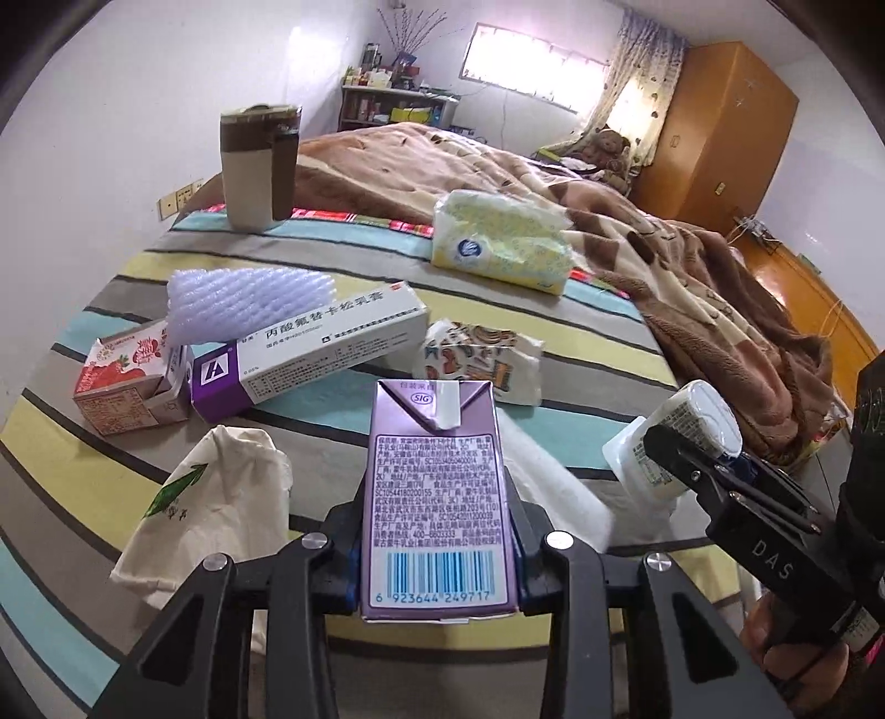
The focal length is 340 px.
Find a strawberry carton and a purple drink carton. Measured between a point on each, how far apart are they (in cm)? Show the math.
Strawberry carton: at (149, 375), depth ≈ 11.9 cm
Purple drink carton: at (437, 540), depth ≈ 7.8 cm
Gap across the image ≈ 14.6 cm
Depth gap = 11.9 - 7.8 = 4.1 cm
Distance = sqrt(gap across the image^2 + depth gap^2) = sqrt(14.6^2 + 4.1^2) = 15.2 cm
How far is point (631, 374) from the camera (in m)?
0.27
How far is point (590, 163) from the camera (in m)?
1.80
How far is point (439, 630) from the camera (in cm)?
11.7
